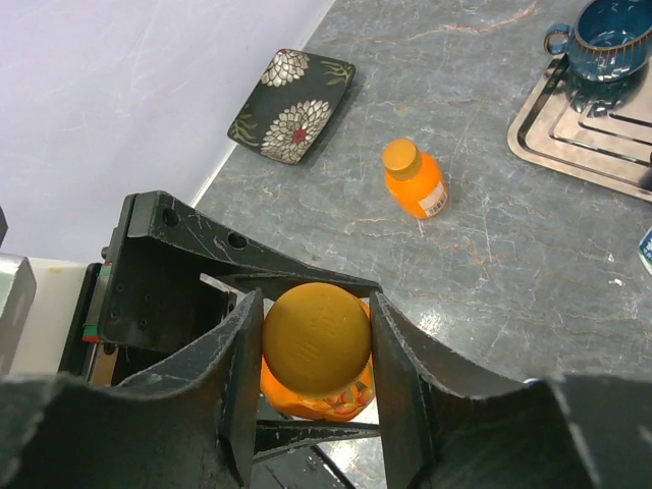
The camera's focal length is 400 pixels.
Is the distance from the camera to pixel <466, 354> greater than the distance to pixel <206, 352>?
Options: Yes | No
Yes
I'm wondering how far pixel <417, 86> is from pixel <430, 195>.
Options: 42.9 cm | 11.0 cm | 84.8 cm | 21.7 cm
21.7 cm
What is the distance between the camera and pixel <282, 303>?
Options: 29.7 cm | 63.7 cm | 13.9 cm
13.9 cm
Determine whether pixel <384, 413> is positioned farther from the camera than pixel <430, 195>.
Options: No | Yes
No
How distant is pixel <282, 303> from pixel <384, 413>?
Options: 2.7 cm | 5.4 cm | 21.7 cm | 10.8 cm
5.4 cm
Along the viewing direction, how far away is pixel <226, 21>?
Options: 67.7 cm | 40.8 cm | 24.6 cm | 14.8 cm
67.7 cm
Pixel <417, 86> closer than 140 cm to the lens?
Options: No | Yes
Yes
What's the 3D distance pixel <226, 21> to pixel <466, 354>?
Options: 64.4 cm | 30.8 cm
64.4 cm
